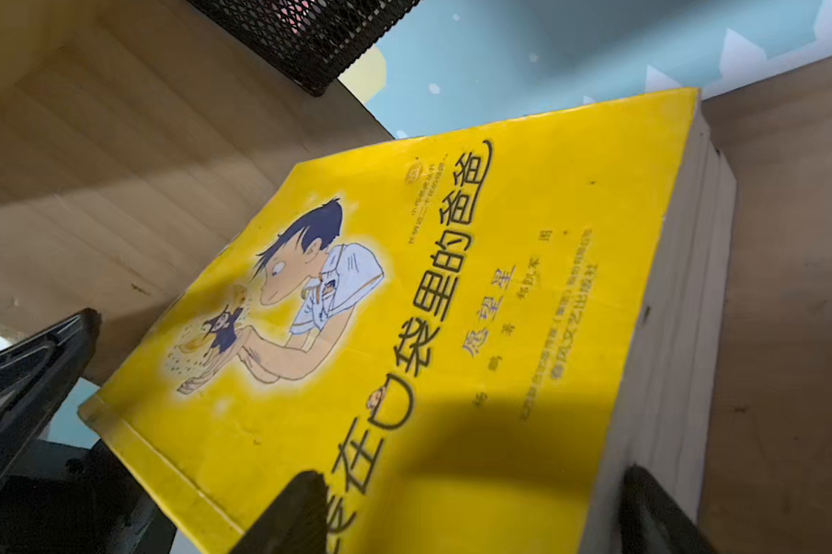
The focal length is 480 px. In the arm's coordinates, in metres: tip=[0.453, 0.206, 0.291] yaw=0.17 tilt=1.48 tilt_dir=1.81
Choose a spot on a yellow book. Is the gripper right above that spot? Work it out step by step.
Yellow book: at (405, 339)
Going straight down, the gripper lands at: (466, 503)
Gap right in the picture ~ -0.012 m
Gap up in the picture ~ 0.041 m
Picture right, in the arm's axes = (cos(yaw), sin(yaw)) = (cos(0.17), sin(0.17)) = (0.986, 0.169)
Picture up, in the arm's axes = (-sin(yaw), cos(yaw)) = (-0.169, 0.986)
Move = gap right * picture right + gap up * picture up = -0.012 * (0.986, 0.169) + 0.041 * (-0.169, 0.986) = (-0.019, 0.038) m
Target = tip + move = (0.453, 0.206) + (-0.019, 0.038) = (0.434, 0.244) m
Distance to move = sqrt((-0.019)**2 + 0.038**2) = 0.042 m
Lined up (within 0.02 m)? 0.042 >= 0.02, so no
